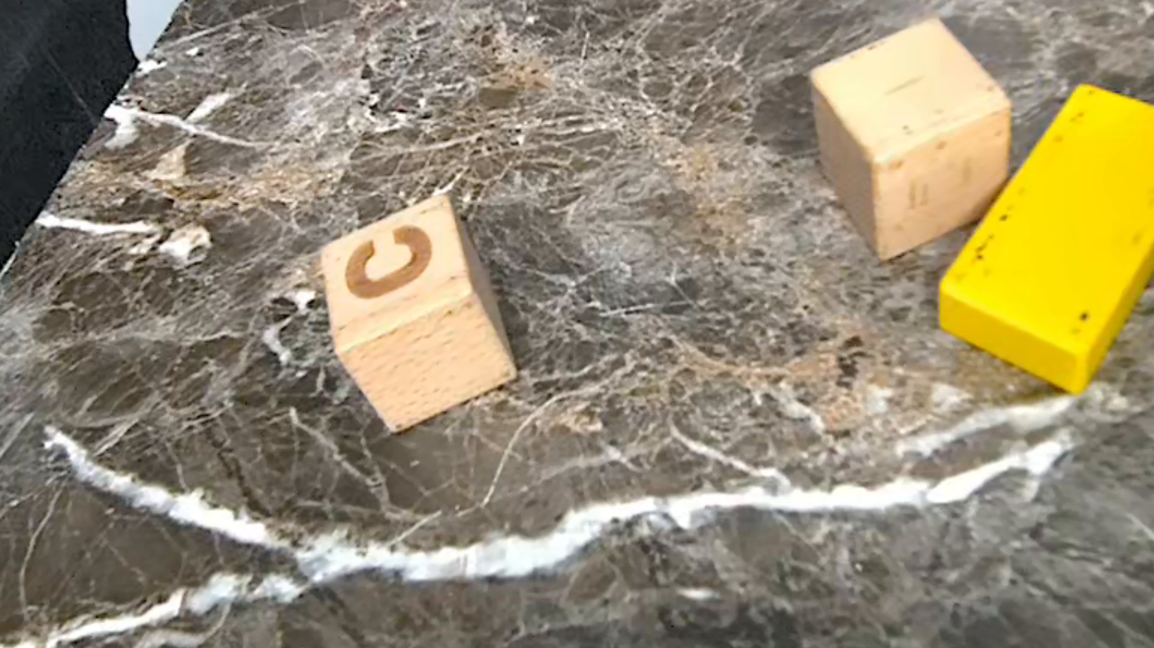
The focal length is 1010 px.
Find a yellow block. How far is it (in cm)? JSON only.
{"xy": [1060, 259], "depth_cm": 18.5}
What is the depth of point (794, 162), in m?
0.237
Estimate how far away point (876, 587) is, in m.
0.171
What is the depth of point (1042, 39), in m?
0.242
